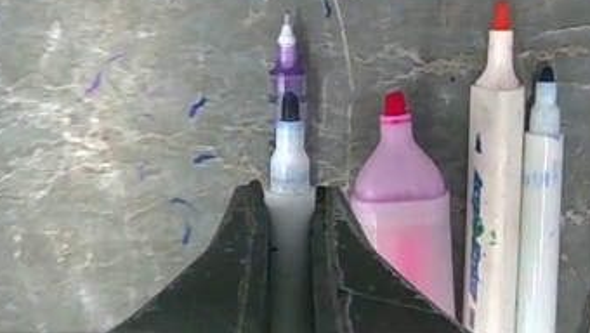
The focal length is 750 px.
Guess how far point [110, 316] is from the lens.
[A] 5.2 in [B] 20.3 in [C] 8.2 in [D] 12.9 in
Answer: [C]
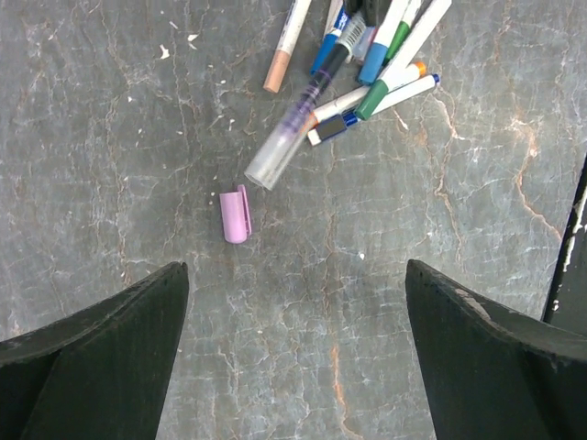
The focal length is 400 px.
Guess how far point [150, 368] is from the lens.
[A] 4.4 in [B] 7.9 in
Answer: [A]
